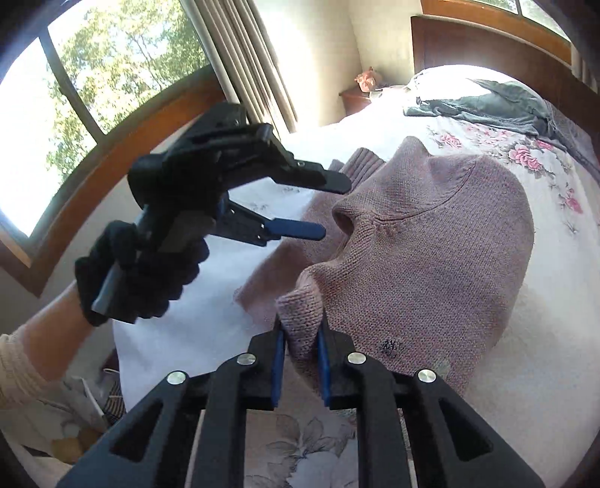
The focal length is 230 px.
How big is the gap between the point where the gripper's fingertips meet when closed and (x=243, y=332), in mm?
134

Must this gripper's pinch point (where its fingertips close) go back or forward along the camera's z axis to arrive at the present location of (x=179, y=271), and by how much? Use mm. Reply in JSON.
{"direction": "forward", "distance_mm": 36}

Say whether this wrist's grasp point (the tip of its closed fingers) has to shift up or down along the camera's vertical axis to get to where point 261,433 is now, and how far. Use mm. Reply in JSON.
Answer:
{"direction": "down", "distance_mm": 127}

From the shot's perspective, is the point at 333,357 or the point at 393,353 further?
the point at 393,353

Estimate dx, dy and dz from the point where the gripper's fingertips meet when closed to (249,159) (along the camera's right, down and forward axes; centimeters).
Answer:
(-3.2, -9.4, 0.0)

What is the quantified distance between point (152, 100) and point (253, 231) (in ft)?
3.241

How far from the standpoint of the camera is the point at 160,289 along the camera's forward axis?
0.155 metres

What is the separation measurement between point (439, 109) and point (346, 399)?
3.354ft

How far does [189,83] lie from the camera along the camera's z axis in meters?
0.746

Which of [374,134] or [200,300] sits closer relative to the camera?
[200,300]

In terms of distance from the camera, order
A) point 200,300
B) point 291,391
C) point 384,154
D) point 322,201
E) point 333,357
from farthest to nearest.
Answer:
point 384,154 → point 200,300 → point 322,201 → point 291,391 → point 333,357

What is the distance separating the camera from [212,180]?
13.8 centimetres

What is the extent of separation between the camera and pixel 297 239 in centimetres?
23.6

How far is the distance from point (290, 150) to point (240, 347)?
540 millimetres

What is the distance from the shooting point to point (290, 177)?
144 millimetres

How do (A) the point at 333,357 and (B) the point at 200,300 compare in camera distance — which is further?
(B) the point at 200,300

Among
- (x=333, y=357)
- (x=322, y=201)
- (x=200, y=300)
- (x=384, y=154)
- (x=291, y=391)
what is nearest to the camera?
(x=333, y=357)

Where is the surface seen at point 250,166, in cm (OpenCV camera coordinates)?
(-3.1, -5.5, 13.5)

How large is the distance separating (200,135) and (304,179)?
0.075 metres

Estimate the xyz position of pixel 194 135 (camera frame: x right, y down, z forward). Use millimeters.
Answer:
(-68, -77, 123)

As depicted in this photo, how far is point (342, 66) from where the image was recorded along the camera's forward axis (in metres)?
1.257

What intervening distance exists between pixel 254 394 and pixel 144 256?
4.89 inches

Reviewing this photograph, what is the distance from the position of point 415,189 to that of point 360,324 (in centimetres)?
11.2

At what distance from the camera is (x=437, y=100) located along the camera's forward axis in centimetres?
64.5

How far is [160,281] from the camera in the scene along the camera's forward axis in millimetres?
151

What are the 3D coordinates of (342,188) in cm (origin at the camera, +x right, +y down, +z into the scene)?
(3.0, -4.5, 15.2)

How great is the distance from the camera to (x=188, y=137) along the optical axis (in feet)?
0.403
